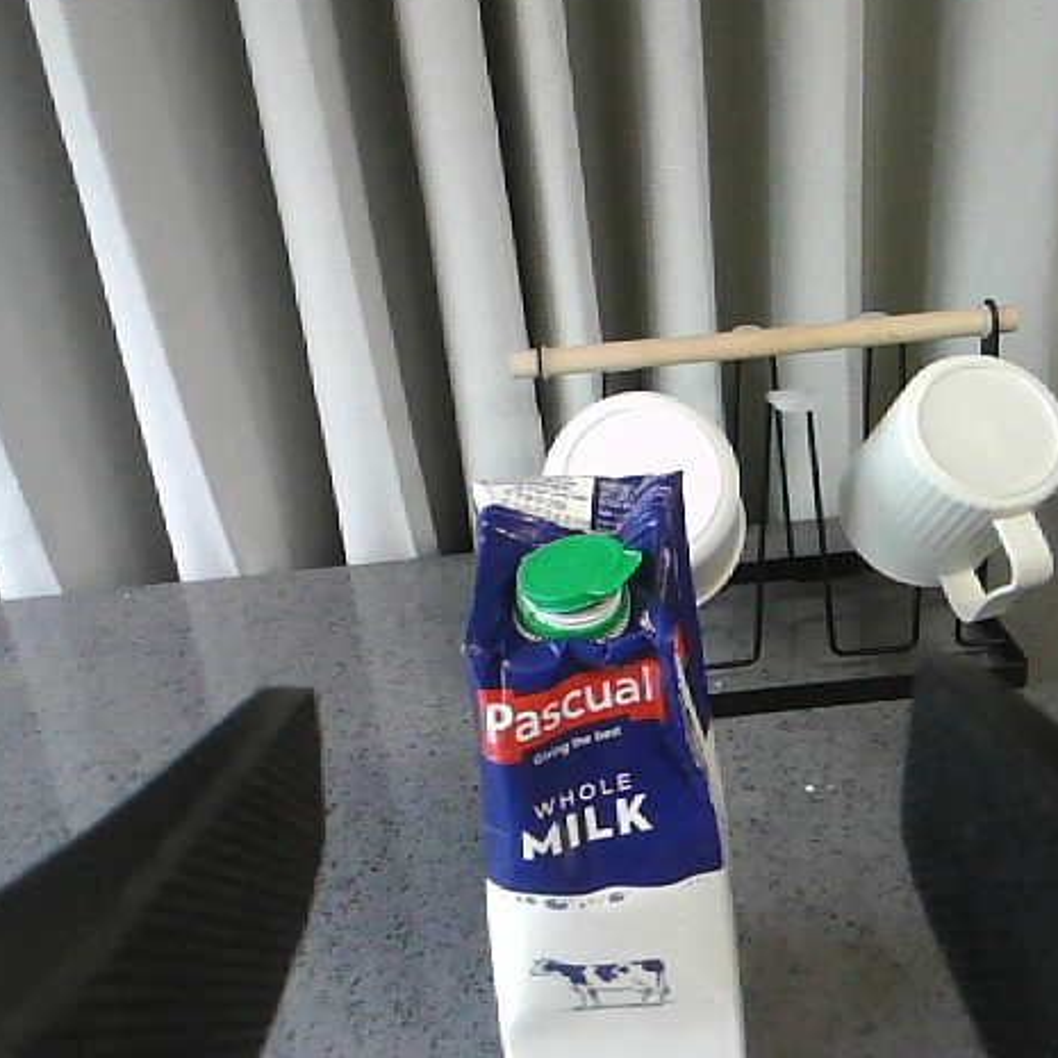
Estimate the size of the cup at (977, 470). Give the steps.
Real size ≈ 11.4 cm
Opposite edges: (911, 584), (1032, 378)
Apparent size = √((1032 − 911)² + (584 − 378)²) = 239 px
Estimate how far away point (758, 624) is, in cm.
59.8
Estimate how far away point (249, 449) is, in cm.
69.3
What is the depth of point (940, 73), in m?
0.654
